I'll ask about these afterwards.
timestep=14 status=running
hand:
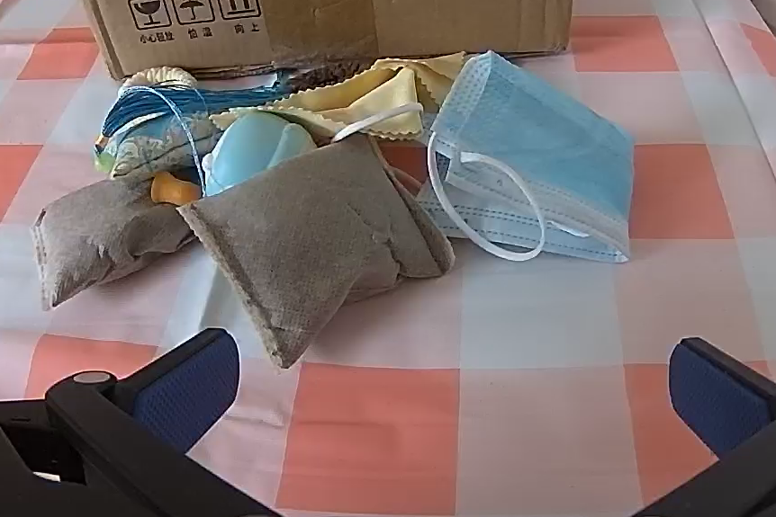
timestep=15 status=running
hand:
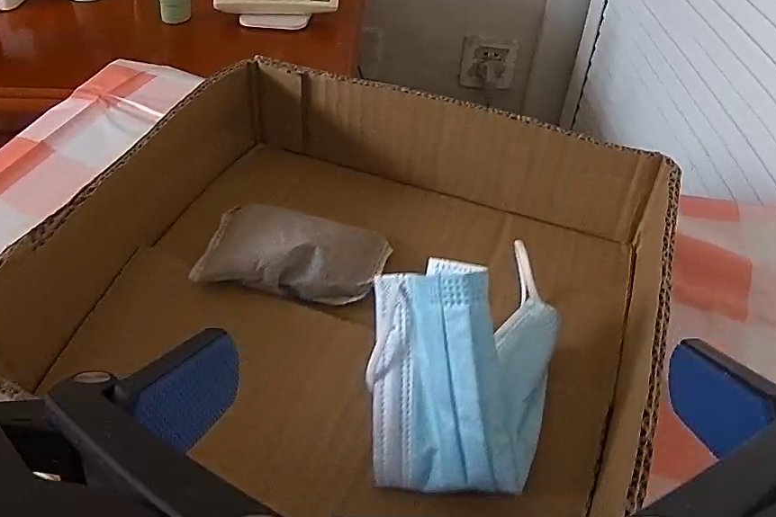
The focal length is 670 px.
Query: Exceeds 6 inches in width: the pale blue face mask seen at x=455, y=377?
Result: No
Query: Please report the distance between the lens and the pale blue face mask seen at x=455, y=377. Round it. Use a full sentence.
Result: The photo places the pale blue face mask seen at x=455, y=377 at a depth of 9 inches.
